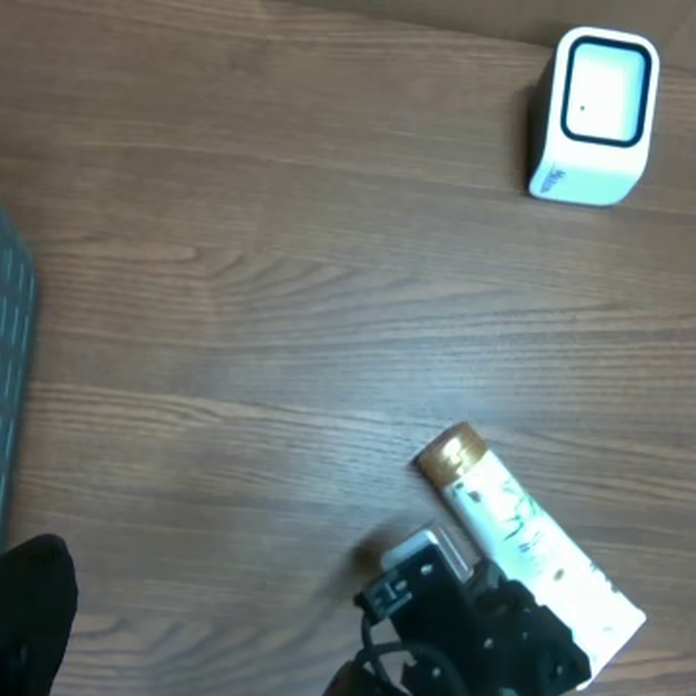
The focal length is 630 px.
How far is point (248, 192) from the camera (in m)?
0.533
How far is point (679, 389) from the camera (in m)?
0.545
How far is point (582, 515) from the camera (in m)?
0.510
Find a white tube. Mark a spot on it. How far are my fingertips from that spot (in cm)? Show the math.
Where the fingertips would meet: at (388, 572), depth ~ 9.5 cm
White tube: at (521, 540), depth ~ 43.7 cm
Forward = object depth - fingertip depth = 43.7 - 9.5 = 34.2 cm
Right of the fingertips ~ 8.9 cm
Down from the fingertips ~ 9.9 cm
Straight-line distance = sqrt(forward**2 + right**2 + down**2) = sqrt(34.2**2 + 8.9**2 + 9.9**2) = 36.7 cm
